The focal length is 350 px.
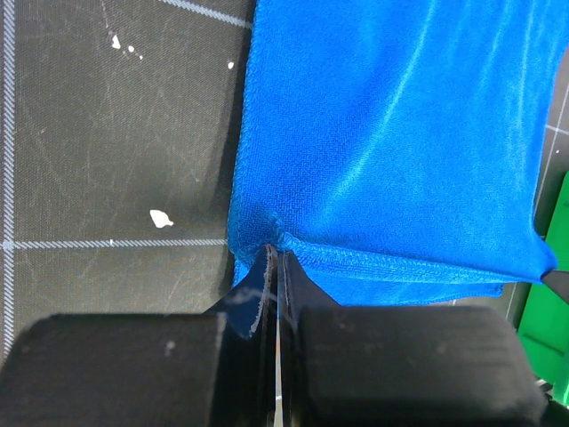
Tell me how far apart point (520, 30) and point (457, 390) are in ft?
1.087

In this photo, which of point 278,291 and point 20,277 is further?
point 20,277

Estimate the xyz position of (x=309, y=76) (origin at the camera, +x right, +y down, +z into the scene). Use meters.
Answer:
(0.013, -0.074, 0.185)

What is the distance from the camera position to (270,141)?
0.179 metres

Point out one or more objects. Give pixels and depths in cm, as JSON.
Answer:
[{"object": "blue cloth", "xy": [391, 133], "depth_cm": 21.7}]

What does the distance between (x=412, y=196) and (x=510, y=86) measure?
133 mm

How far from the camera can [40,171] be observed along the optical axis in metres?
0.139

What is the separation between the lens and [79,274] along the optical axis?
0.505 ft

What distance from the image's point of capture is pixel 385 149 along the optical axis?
8.51 inches

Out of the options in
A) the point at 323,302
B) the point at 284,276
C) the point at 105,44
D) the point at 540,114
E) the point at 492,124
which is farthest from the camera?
the point at 540,114

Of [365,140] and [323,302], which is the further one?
[365,140]

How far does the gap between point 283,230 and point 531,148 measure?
25.3 cm

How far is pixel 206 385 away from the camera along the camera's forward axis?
3.1 centimetres

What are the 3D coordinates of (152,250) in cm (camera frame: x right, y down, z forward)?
(-6.4, 1.7, 16.8)

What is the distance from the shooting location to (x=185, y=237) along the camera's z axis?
6.88 inches

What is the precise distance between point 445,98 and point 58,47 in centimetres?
22.5

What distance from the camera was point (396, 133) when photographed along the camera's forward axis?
219 millimetres

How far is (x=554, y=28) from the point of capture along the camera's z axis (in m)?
0.292
